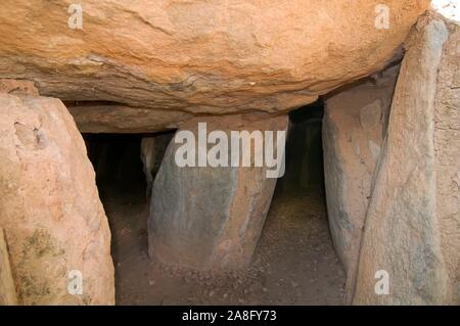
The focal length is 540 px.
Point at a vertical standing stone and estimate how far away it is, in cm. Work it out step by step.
Location: (417, 181)
Opposite edges: (403, 304), (435, 19)
Apparent size = √((435 - 403)² + (304 - 19)²) = 287 px
Real size ≈ 140.0 cm
Distance = focal length × real size / apparent size = 540 × 140.0 / 287 = 263.4 cm
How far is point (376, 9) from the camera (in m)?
2.525
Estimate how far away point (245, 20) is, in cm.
239.0
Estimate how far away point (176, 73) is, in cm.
258.3
